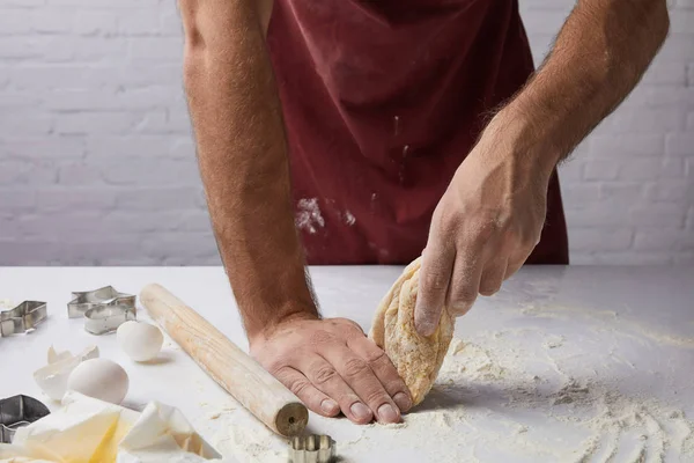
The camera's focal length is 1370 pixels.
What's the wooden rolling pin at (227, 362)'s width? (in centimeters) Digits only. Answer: 4
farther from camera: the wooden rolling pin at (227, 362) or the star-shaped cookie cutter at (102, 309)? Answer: star-shaped cookie cutter
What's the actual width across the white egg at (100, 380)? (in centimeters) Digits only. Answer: 4
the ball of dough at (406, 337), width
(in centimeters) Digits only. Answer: 7
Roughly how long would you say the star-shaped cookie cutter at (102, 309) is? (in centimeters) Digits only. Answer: 8
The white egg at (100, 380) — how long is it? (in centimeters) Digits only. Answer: 5
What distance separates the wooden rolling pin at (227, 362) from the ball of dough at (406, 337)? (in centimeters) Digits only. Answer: 17
